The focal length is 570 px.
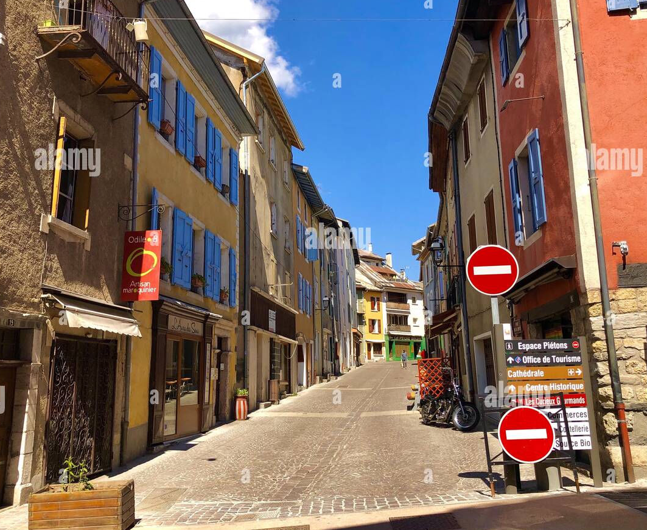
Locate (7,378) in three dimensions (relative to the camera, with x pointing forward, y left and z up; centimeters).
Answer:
(706, 386, -139)

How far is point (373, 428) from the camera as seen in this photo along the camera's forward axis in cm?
1302

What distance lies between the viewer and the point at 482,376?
15.9m

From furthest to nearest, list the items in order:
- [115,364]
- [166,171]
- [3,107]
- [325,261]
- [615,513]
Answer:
[325,261]
[166,171]
[115,364]
[3,107]
[615,513]

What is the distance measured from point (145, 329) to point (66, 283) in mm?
2694

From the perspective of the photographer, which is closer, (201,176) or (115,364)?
(115,364)

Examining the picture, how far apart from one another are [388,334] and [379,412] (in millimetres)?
45493

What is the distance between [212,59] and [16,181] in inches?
326

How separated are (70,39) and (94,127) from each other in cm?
168

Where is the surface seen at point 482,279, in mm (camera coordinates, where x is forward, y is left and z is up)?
(6288, -1769, -163)

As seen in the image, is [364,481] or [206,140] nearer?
[364,481]

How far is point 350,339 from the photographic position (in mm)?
48954

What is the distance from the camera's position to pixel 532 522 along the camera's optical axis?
5.11 metres

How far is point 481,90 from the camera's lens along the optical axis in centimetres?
1378

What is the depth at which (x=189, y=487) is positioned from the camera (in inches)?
310

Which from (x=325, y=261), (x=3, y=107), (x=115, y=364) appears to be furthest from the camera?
(x=325, y=261)

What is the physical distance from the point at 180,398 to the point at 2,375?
5.51 m

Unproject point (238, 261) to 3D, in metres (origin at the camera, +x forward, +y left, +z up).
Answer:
(17.38, 2.59, 0.11)

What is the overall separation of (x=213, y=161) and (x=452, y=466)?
10200 millimetres

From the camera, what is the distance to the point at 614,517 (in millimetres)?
5094

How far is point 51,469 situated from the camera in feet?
25.1

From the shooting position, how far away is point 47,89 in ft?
25.8

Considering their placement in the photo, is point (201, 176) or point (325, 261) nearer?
point (201, 176)
